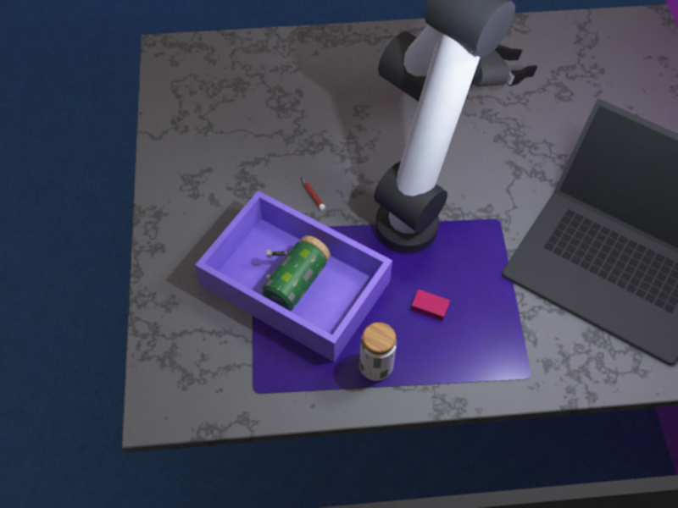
[request] what is distance of the spot at 670,126 to the camera
[reply] around 6.0 ft
[request] Which sits in front relative to the camera, the jar located at 377,351 or the marker located at 313,195?
[reply] the jar
[request] Would the block located at 430,305 be farther from the viewpoint than the spot at 95,355? (Y/N)
[reply] N
